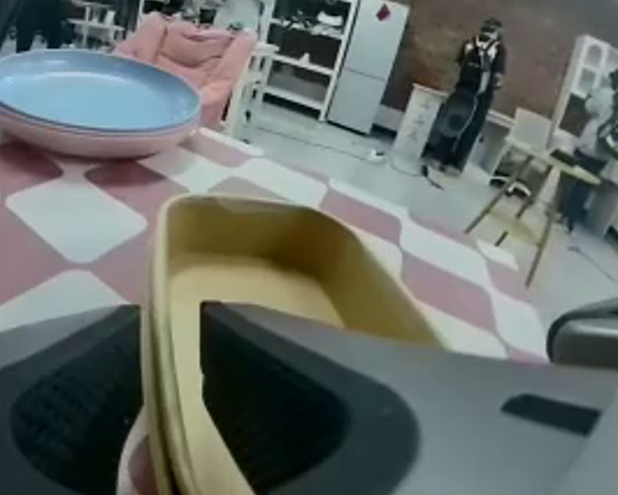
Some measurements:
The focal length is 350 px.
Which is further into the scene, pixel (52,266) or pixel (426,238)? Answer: Pixel (426,238).
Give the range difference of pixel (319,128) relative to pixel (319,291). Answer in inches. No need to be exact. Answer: 142 inches.
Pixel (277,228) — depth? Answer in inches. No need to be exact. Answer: 8 inches.
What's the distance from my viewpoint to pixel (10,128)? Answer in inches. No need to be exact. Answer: 8 inches.
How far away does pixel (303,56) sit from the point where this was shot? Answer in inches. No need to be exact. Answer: 156 inches.
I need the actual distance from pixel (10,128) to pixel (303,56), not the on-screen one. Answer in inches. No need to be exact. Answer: 171 inches.
